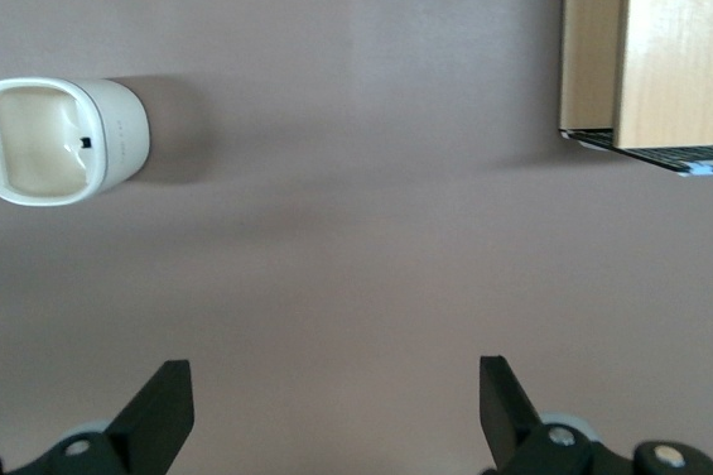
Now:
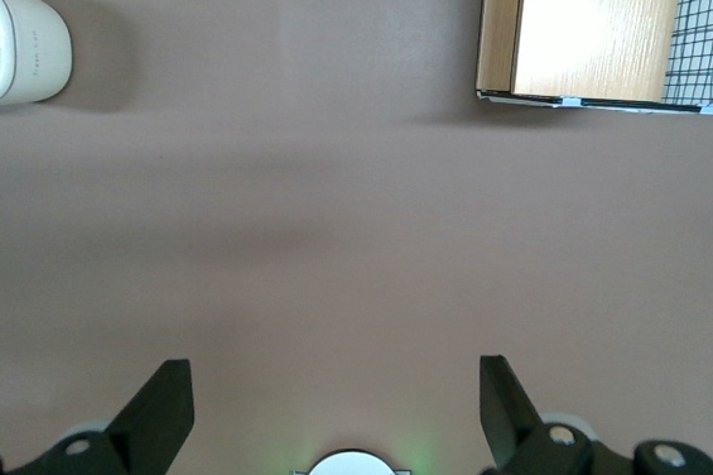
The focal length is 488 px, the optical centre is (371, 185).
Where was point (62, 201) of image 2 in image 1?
[149, 272]
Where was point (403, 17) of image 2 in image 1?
[478, 62]
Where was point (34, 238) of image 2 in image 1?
[125, 309]
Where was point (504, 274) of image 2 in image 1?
[597, 314]
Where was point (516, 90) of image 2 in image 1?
[621, 144]
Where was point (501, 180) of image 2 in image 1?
[590, 219]
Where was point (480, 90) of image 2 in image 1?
[565, 130]
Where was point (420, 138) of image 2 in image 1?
[503, 183]
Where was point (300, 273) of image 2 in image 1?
[387, 326]
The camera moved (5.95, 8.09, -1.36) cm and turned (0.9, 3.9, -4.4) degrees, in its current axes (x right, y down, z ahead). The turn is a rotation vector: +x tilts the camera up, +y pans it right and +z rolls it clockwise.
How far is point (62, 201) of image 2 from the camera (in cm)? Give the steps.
Match in image 1: (149, 272)
Lens distortion: small
Without the rotation = (149, 272) rotated by (-0.9, -3.9, 4.4) degrees = (100, 264)
Shift in y = 264 - 201 = 63 px
Pixels from centre = 264 - 185 = 79 px
Depth = (focal length · move down - pixels from centre · move ahead) / shift = (488 · 8.09 - 79 · (-1.36)) / 63 = (3947.92 - (-107.44)) / 63 = 4055.36 / 63 = 64.4 cm
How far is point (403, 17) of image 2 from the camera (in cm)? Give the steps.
Match in image 1: (478, 62)
Lens distortion: small
Without the rotation = (478, 62) rotated by (-0.9, -3.9, 4.4) degrees = (452, 79)
Shift in y = 79 - 17 = 62 px
Pixels from centre = 79 - 185 = -106 px
Depth = (focal length · move down - pixels from centre · move ahead) / shift = (488 · 8.09 - (-106) · (-1.36)) / 62 = (3947.92 - 144.16) / 62 = 3803.76 / 62 = 61.4 cm
